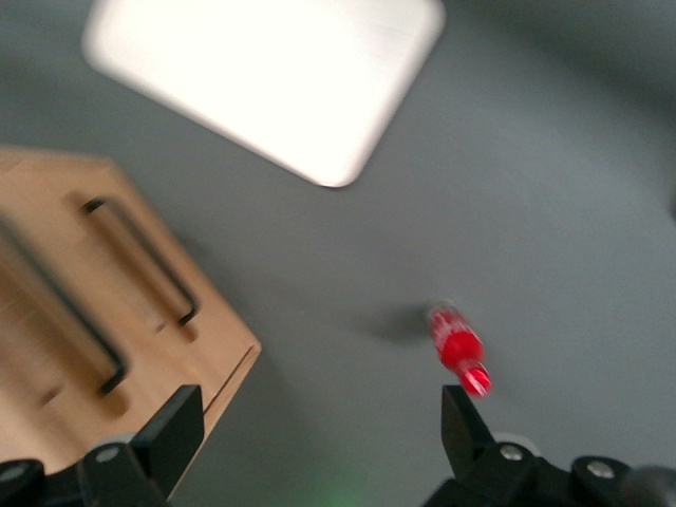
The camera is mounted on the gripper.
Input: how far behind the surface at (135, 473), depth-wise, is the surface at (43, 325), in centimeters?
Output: About 22.7 cm.
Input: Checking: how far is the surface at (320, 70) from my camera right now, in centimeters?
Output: About 52.9 cm.
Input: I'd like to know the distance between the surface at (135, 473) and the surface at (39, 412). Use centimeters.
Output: About 25.8 cm.
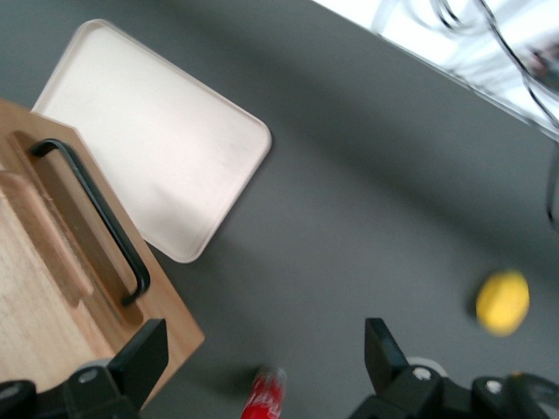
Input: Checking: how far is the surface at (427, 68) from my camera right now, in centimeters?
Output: About 53.5 cm.
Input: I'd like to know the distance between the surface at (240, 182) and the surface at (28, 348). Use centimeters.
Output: About 37.2 cm.
